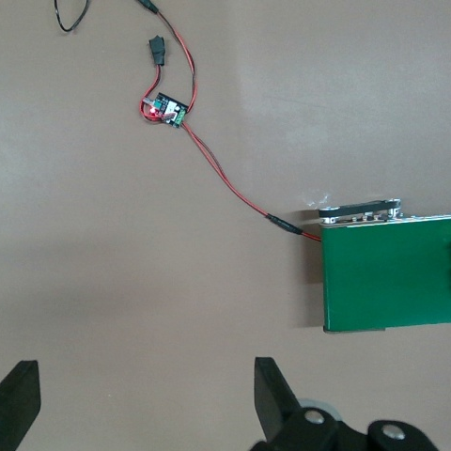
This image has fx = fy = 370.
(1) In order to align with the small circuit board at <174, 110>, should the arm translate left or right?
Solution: right
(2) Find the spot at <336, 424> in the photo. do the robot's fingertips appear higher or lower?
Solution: higher
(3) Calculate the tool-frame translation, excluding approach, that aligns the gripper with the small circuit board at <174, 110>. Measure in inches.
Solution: right: 0.5 inches, up: 8.0 inches
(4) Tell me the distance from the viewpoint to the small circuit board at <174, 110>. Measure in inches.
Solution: 21.0 inches
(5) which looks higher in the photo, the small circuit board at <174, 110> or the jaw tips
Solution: the small circuit board at <174, 110>
